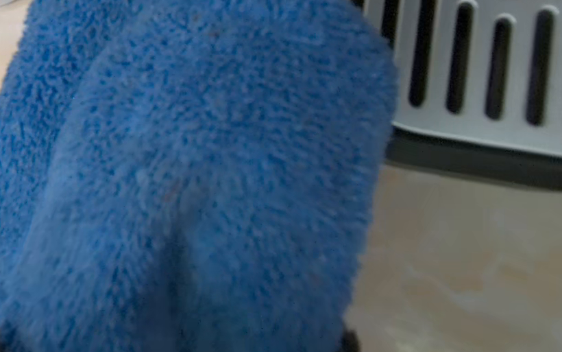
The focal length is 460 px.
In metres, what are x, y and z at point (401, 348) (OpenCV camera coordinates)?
(0.033, 0.047, 0.162)

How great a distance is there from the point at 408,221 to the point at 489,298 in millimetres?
29

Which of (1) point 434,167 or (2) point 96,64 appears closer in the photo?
(2) point 96,64

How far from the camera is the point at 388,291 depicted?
6.33 inches

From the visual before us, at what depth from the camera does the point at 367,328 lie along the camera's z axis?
0.530ft

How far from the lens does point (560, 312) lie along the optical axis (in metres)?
0.161

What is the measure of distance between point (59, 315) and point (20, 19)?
0.129 m

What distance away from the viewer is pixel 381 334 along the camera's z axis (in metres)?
0.162

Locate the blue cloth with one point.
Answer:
[195,130]

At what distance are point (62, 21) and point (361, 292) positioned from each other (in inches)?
4.66

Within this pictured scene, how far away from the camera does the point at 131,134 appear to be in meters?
0.081

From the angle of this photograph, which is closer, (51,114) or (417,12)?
(51,114)

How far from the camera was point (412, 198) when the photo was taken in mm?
160

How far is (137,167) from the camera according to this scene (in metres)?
0.079

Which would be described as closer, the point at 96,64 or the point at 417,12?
the point at 96,64

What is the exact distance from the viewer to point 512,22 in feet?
0.446

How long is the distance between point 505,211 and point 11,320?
138 mm

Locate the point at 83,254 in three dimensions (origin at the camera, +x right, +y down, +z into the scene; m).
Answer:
(-0.034, 0.013, 0.077)
